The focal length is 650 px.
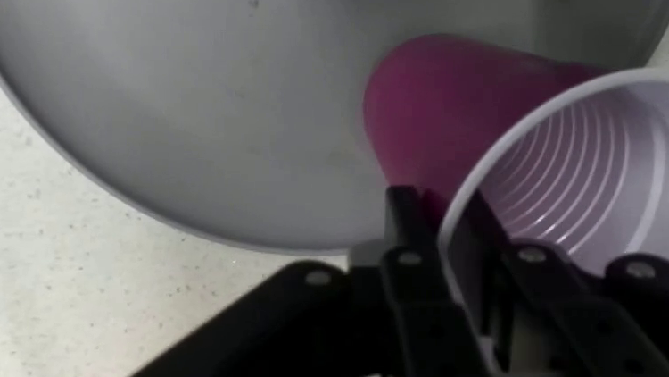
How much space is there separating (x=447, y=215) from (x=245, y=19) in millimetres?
129

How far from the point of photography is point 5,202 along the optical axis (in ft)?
0.85

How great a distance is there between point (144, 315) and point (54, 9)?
13.9 centimetres

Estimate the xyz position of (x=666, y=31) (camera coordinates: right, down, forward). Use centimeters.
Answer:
(13.8, -6.5, 27.2)

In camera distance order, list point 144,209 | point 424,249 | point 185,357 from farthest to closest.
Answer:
point 144,209 > point 424,249 > point 185,357

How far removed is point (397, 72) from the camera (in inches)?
9.12

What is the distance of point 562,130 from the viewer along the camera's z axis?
0.21 m

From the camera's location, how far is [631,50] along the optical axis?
263 mm

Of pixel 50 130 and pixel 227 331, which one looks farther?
pixel 50 130

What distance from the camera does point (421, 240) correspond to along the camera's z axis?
0.441ft

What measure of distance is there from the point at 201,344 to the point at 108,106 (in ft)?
0.54

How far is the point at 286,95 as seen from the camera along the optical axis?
254 millimetres

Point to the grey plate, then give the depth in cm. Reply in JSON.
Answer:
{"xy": [143, 70], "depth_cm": 24.1}

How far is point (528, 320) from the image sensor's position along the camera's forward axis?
111mm

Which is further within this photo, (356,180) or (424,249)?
(356,180)

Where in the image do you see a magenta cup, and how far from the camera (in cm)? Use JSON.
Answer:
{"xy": [446, 105], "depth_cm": 18.0}

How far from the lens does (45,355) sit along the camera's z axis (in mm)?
295

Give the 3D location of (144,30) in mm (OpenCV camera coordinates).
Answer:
(-69, -58, 234)
